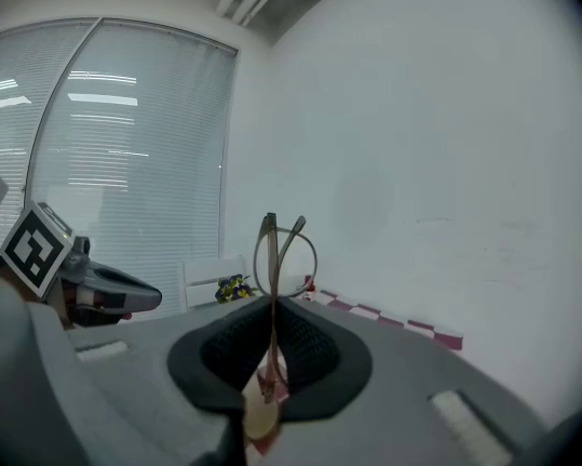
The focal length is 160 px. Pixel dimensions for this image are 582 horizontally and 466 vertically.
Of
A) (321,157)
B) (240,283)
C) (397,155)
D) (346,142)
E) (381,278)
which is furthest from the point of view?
(321,157)

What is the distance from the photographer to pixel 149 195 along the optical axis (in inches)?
23.95

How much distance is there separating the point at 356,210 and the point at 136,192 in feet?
3.197

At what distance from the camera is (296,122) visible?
0.767 meters

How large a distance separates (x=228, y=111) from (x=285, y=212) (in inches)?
28.91

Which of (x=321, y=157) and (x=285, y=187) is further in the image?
(x=285, y=187)

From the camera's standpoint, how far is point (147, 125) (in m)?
0.539

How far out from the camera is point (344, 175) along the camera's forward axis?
59.5 cm

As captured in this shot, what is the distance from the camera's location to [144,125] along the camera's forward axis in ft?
1.735

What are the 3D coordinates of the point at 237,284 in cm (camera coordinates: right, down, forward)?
(-13.2, 13.1, 38.5)

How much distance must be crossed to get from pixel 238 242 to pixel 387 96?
0.972m

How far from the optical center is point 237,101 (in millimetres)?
811

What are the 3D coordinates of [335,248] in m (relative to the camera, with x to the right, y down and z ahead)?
(0.178, 0.062, 0.651)

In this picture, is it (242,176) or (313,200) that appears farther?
(242,176)

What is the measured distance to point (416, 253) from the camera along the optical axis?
42.9cm

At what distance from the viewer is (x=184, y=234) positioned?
0.737 m

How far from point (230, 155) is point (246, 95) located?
1.555 feet

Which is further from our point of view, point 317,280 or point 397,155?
point 317,280

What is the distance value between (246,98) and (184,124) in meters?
0.464

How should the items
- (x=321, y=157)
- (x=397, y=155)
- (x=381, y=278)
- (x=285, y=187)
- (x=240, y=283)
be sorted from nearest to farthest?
(x=240, y=283) → (x=397, y=155) → (x=381, y=278) → (x=321, y=157) → (x=285, y=187)

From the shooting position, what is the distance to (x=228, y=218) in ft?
2.829

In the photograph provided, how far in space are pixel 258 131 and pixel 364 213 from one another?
851mm

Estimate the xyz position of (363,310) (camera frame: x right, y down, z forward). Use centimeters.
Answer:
(24.7, 26.5, 51.5)
